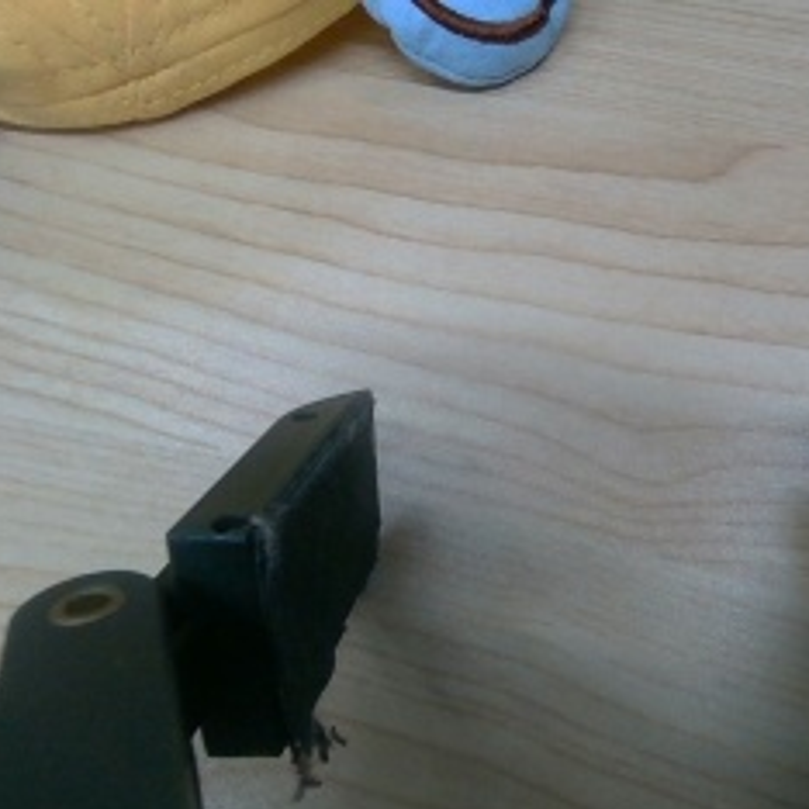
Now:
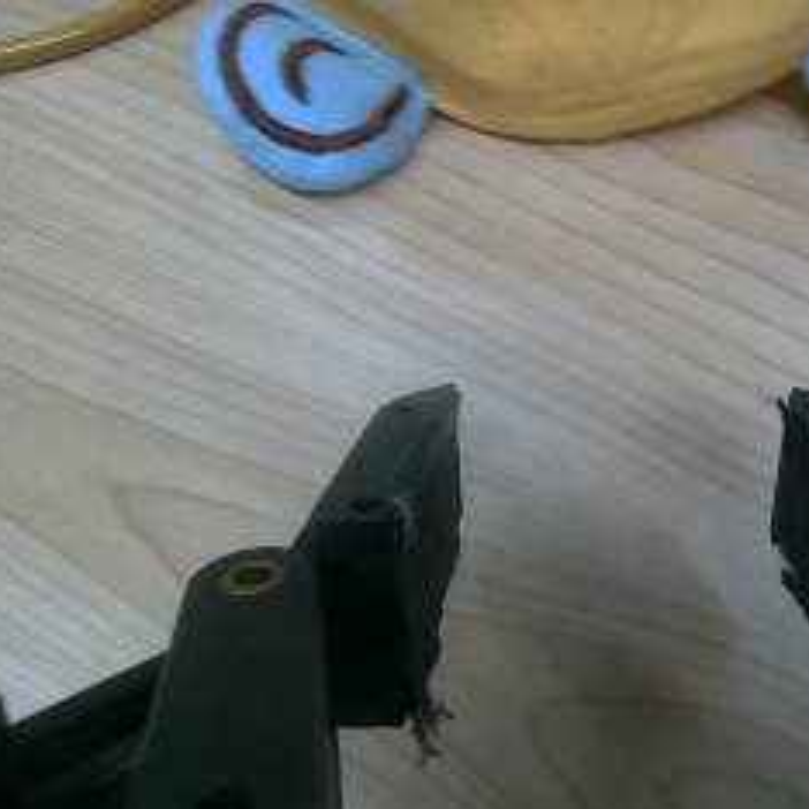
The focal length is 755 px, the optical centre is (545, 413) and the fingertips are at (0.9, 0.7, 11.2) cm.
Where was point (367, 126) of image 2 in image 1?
out of view
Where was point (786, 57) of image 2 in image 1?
out of view
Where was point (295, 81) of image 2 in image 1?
out of view
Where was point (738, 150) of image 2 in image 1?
[322, 100]
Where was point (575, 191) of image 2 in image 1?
[137, 172]
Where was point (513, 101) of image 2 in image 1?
[30, 86]
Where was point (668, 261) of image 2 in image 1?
[236, 223]
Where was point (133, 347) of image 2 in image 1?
out of view
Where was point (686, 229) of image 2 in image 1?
[257, 188]
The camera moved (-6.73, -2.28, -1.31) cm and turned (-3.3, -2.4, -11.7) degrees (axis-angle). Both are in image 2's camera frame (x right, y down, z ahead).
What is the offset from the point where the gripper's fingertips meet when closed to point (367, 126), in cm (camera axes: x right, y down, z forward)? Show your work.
In image 1: out of view, so can't triangulate
Estimated depth ≈ 14.5 cm
Right of the camera = (x − centre x) × depth ÷ focal length = (367 − 545) × 14.5 ÷ 755 = -3.4 cm
Down from the camera = (y − centre y) × depth ÷ focal length = (126 − 413) × 14.5 ÷ 755 = -5.5 cm
From the fingertips = (right, down, depth) − fingertips = (-3.4, -5.5, 14.5) − (0.9, 0.7, 11.2) = (-4.3, -6.2, 3.3) cm
Would the fingertips close on that exact spot? no
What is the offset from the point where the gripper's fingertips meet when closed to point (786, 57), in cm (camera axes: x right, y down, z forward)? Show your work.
In image 1: out of view, so can't triangulate
Estimated depth ≈ 15.3 cm
Right of the camera = (x − centre x) × depth ÷ focal length = (786 − 545) × 15.3 ÷ 755 = 4.9 cm
Down from the camera = (y − centre y) × depth ÷ focal length = (57 − 413) × 15.3 ÷ 755 = -7.2 cm
From the fingertips = (right, down, depth) − fingertips = (4.9, -7.2, 15.3) − (0.9, 0.7, 11.2) = (4.0, -7.9, 4.1) cm
Would the fingertips close on that exact spot? no
